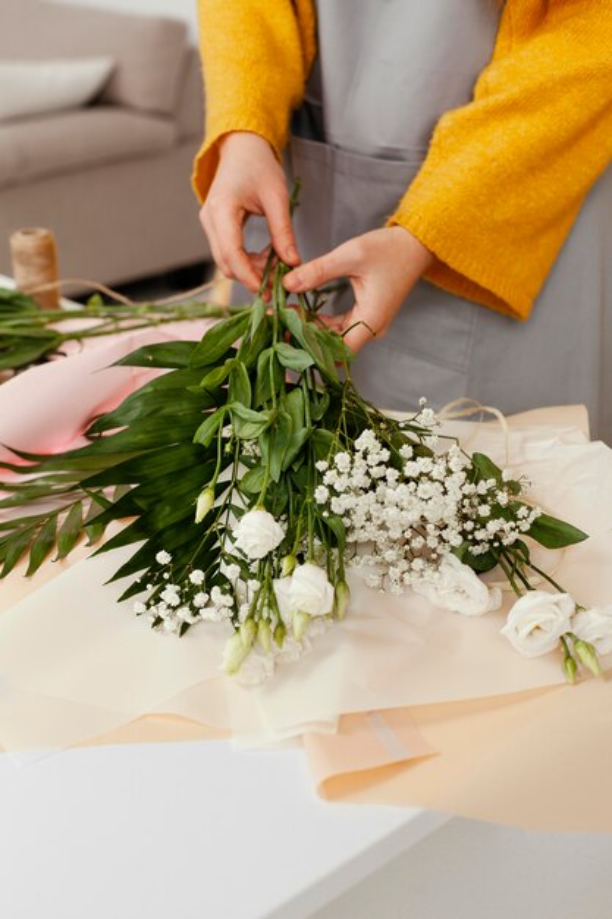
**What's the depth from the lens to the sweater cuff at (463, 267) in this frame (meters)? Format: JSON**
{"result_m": 1.46}

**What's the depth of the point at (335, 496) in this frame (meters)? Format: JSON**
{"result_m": 1.11}

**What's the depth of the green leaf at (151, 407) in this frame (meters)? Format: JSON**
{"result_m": 1.20}

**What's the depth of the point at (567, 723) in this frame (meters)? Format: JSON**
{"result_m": 1.08}

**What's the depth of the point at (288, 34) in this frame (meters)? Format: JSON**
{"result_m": 1.52}

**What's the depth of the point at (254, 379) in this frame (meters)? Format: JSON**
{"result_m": 1.21}

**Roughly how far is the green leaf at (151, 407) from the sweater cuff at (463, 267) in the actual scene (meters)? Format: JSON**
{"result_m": 0.39}

